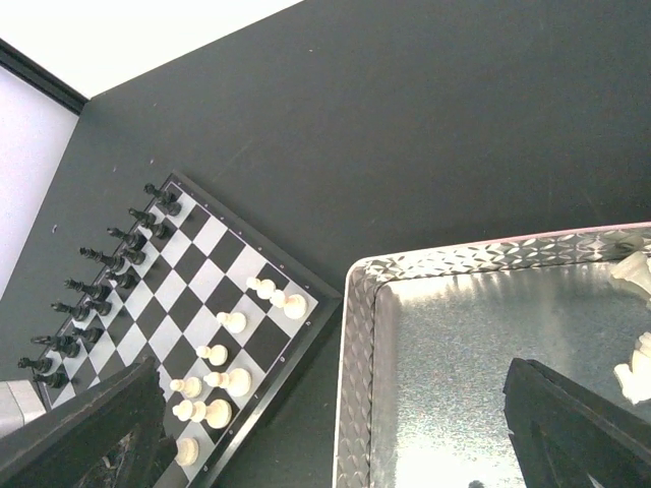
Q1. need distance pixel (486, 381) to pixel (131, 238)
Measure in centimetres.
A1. Somewhere around 36.7 cm.

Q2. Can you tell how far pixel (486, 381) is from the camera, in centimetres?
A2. About 22.6 cm.

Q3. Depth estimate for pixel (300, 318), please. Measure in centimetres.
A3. Around 28.9 cm.

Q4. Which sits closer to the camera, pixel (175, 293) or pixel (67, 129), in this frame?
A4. Going with pixel (175, 293).

